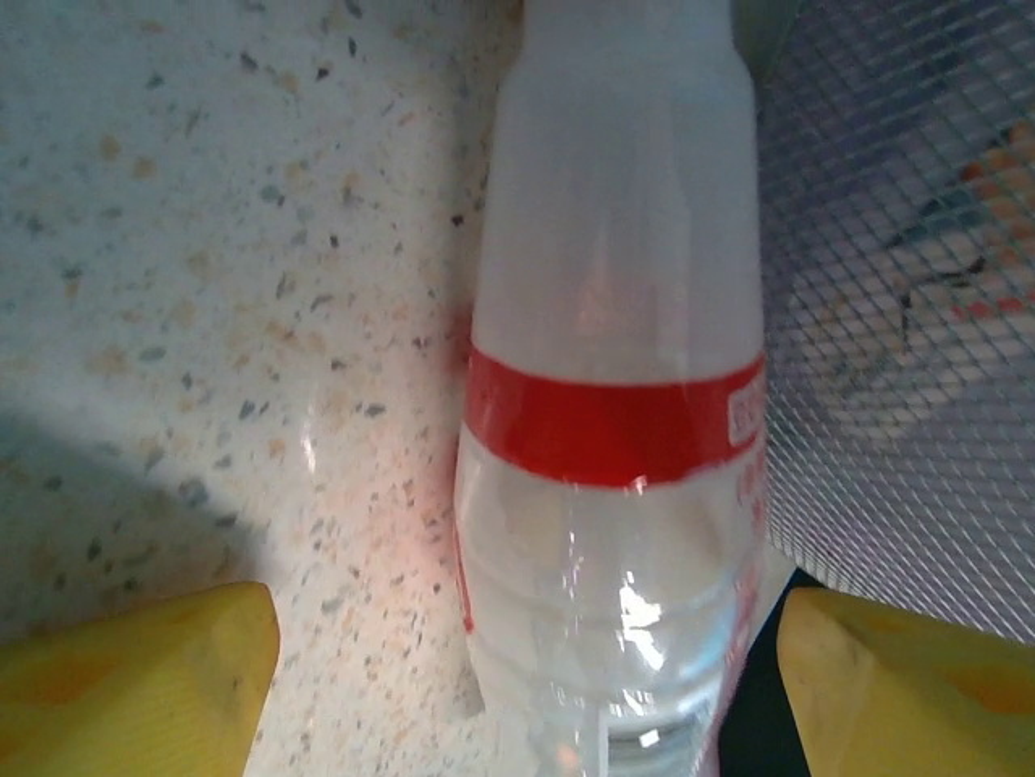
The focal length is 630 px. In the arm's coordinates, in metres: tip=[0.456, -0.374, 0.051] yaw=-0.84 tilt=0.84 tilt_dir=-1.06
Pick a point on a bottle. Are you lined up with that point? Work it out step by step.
Bottle: pixel (612, 462)
Spot straight below the gripper: (525, 619)
Error right in the image ~ 0.011 m
Error up in the image ~ 0.026 m
Image right, in the arm's axes = (cos(yaw), sin(yaw)) = (cos(-0.84), sin(-0.84)) = (0.667, -0.745)
Image up, in the arm's axes = (-sin(yaw), cos(yaw)) = (0.745, 0.667)
Move = error right * image right + error up * image up = 0.011 * (0.667, -0.745) + 0.026 * (0.745, 0.667) = (0.027, 0.009) m
Target = tip + move = (0.456, -0.374) + (0.027, 0.009) = (0.483, -0.365) m
Distance to move = sqrt(0.027**2 + 0.009**2) = 0.028 m
Lined up (within 0.02 m)? 0.028 >= 0.02, so no
